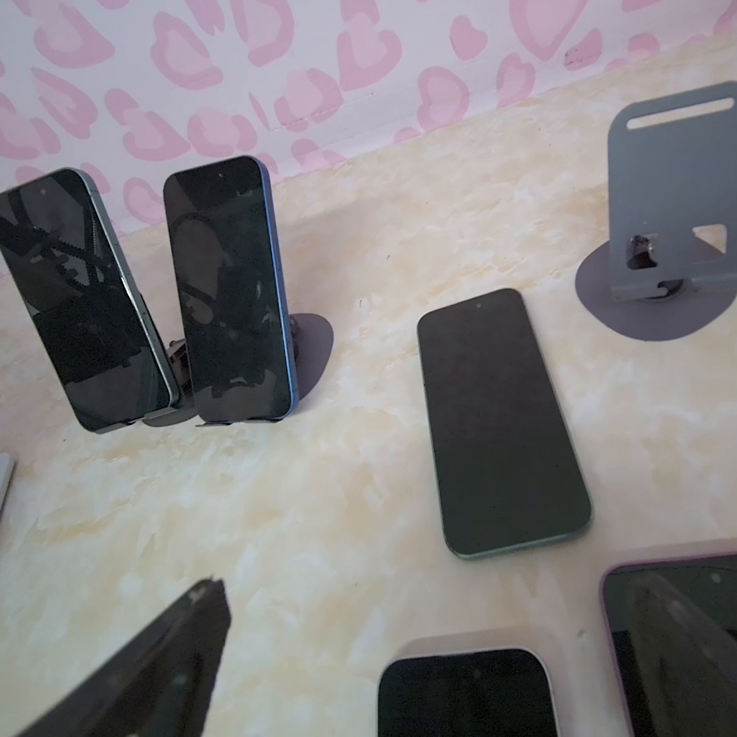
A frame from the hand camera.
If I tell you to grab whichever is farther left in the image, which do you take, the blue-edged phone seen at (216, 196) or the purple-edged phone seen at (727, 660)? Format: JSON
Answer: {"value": "the blue-edged phone"}
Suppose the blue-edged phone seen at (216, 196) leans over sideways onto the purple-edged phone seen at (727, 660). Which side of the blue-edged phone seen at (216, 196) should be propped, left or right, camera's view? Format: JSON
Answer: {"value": "right"}
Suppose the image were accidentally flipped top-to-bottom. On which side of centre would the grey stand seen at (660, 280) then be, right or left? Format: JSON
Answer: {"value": "right"}
